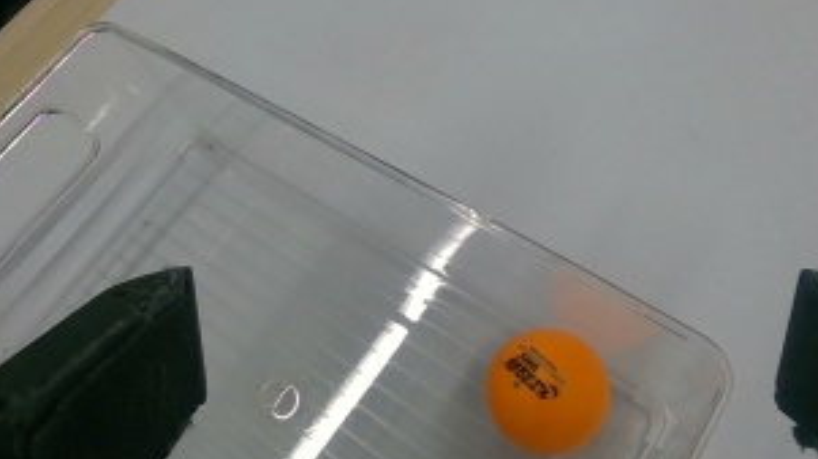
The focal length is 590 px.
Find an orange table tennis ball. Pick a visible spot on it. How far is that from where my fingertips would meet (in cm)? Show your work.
Where the fingertips would meet: pixel (487, 289), depth ≈ 11.4 cm
Orange table tennis ball: pixel (547, 384), depth ≈ 18.0 cm
Forward = object depth − fingertip depth = 18.0 − 11.4 = 6.6 cm
Right of the fingertips ≈ 2.4 cm
Down from the fingertips ≈ 3.4 cm
Total distance = √(forward² + right² + down²) = √(6.6² + 2.4² + 3.4²) = 7.8 cm
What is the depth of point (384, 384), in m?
0.236
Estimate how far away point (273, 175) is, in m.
0.289
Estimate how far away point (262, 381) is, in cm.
24.6
